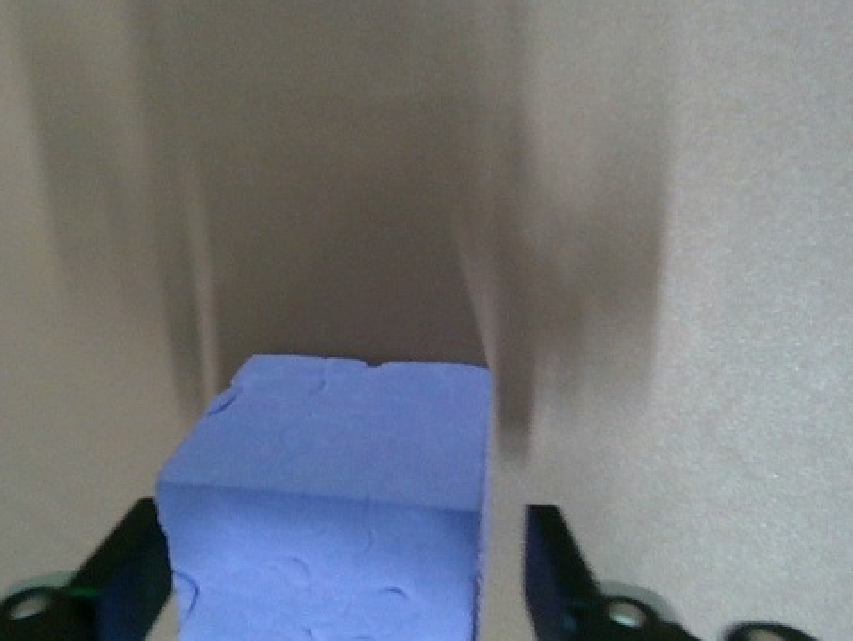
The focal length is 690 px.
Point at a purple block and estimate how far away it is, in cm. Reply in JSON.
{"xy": [322, 497], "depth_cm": 11.5}
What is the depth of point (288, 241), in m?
0.17
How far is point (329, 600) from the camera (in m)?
0.12
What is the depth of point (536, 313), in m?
0.16
